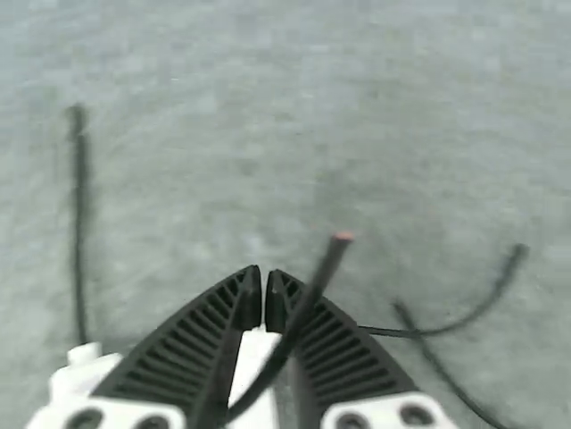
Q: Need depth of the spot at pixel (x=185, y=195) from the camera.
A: 8.9 in
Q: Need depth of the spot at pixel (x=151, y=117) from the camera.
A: 9.3 in
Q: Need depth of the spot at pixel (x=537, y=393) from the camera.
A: 8.4 in
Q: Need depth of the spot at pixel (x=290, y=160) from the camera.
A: 9.2 in
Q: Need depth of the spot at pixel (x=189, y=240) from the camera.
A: 8.7 in
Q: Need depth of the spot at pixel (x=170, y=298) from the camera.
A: 8.4 in
